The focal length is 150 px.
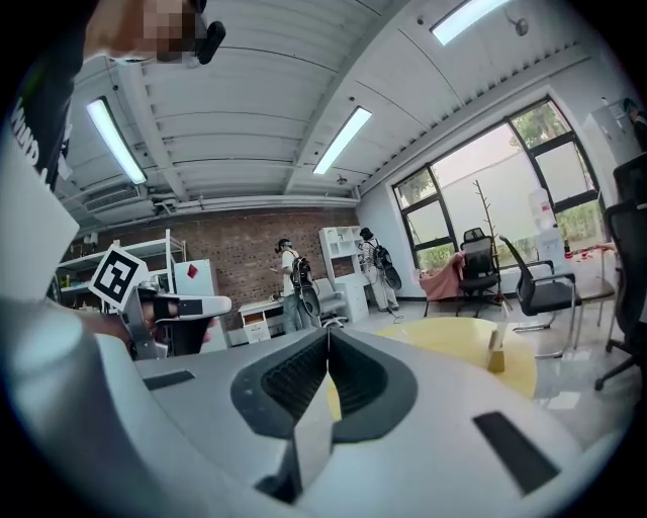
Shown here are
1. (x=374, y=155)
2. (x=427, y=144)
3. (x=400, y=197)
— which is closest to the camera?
(x=427, y=144)

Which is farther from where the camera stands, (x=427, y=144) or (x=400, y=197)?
(x=400, y=197)

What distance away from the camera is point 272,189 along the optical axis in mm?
3048

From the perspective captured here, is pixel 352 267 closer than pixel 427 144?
No

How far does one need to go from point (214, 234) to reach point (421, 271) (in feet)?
13.99

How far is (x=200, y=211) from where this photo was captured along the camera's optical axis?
7.382 feet

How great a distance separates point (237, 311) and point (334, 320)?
5.862 feet

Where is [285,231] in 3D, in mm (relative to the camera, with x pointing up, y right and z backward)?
(497, -878, -3123)

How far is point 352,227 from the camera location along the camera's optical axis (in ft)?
11.86

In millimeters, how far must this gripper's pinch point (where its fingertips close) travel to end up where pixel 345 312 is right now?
2973

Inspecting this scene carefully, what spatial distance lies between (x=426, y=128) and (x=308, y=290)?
3328 mm

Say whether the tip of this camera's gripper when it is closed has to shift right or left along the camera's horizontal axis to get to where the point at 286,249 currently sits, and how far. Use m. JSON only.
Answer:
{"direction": "left", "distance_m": 0.627}

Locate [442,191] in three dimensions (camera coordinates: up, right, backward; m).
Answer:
(1.181, 2.150, -2.342)

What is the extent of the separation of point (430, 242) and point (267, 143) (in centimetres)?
337.8

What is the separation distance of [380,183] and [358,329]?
3138 millimetres

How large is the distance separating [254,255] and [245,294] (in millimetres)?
758

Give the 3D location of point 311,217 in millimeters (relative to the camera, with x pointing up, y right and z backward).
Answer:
(880, -360, -3476)

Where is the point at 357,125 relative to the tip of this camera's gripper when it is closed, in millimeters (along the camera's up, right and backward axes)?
(1548, 354, -1337)

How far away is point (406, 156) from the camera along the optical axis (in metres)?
2.42

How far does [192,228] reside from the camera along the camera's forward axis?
229.7 cm

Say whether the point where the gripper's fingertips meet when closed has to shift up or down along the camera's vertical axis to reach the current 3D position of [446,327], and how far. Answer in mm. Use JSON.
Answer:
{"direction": "down", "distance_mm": 235}

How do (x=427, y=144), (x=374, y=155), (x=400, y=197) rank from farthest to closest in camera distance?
(x=400, y=197), (x=374, y=155), (x=427, y=144)

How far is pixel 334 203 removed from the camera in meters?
3.58

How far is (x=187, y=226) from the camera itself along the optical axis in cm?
225.2

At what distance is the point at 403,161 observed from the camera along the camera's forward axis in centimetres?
251.8

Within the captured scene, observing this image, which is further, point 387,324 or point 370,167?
point 370,167

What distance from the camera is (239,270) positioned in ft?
8.46
